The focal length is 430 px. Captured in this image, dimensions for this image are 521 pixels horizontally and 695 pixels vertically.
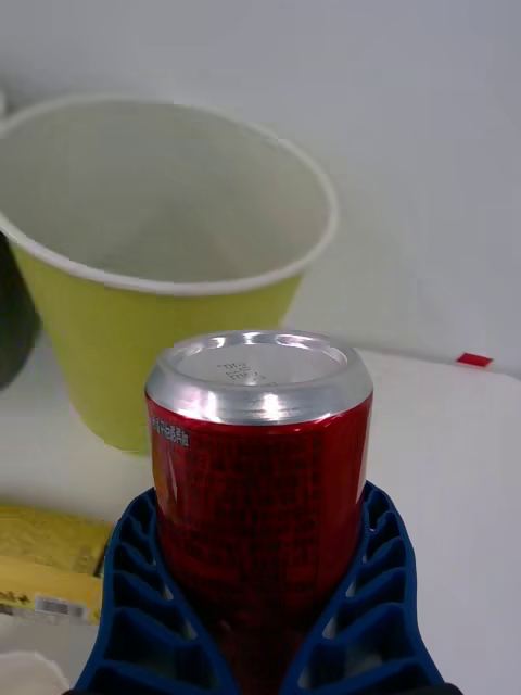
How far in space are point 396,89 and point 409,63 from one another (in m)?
0.02

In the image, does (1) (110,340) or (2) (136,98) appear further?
(2) (136,98)

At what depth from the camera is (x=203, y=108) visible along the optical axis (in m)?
0.32

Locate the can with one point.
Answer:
(262, 478)

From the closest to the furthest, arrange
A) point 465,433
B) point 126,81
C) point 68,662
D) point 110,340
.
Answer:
point 110,340 < point 68,662 < point 126,81 < point 465,433

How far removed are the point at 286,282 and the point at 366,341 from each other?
29.2cm

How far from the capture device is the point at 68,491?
0.35 meters

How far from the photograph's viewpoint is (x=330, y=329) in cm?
48.6

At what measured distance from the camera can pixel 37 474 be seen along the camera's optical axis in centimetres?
35.5

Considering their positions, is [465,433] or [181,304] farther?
[465,433]

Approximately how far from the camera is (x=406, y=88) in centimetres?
29.7

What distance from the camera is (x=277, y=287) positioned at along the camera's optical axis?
0.23 m

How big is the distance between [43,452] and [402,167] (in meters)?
0.38

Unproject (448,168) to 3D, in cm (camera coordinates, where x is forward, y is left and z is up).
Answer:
(33.8, -15.2, 14.4)

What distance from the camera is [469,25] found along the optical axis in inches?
10.61

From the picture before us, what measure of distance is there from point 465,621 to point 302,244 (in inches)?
13.06

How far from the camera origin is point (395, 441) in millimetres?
449

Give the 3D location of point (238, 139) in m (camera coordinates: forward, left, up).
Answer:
(0.318, 0.016, 0.157)
